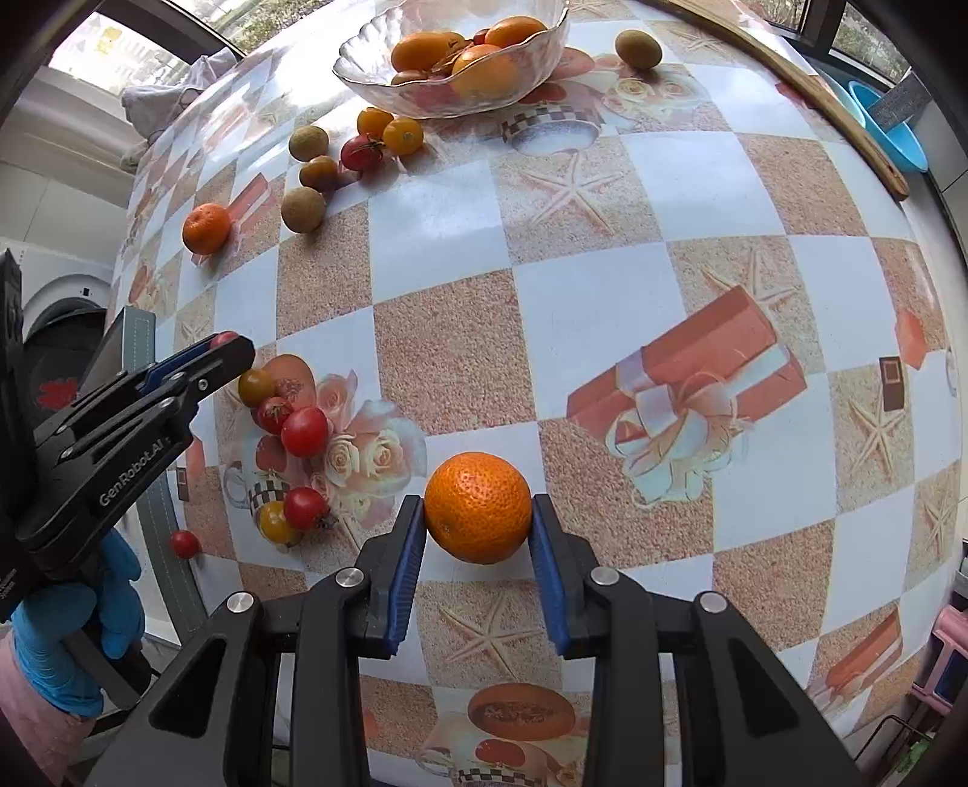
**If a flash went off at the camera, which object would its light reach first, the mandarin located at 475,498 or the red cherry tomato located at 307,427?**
the mandarin

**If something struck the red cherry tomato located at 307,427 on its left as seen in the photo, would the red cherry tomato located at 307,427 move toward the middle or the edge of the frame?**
the middle

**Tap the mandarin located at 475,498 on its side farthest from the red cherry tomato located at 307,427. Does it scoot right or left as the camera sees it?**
left

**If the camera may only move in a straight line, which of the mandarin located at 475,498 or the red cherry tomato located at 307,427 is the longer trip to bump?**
the red cherry tomato

